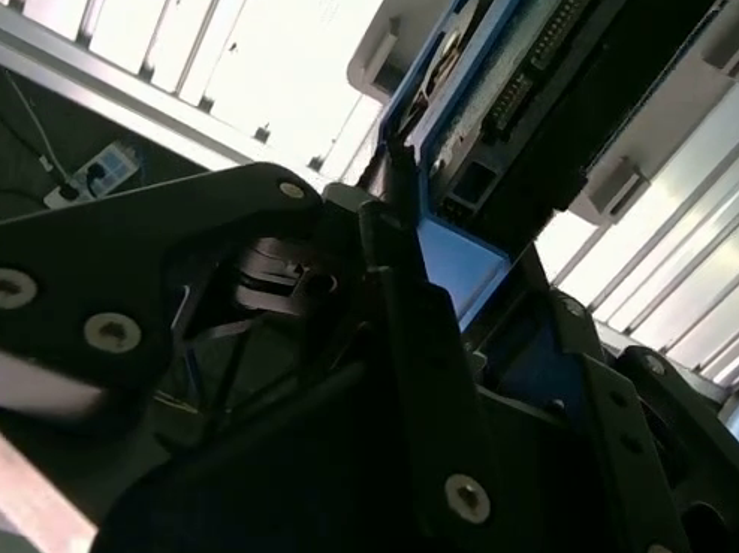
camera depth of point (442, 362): 8.1 cm.
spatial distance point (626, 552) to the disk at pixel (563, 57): 7.9 cm.
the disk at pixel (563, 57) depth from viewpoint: 10.2 cm.
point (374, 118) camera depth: 38.2 cm.
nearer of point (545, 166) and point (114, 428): Point (114, 428).
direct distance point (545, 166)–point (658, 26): 3.1 cm.
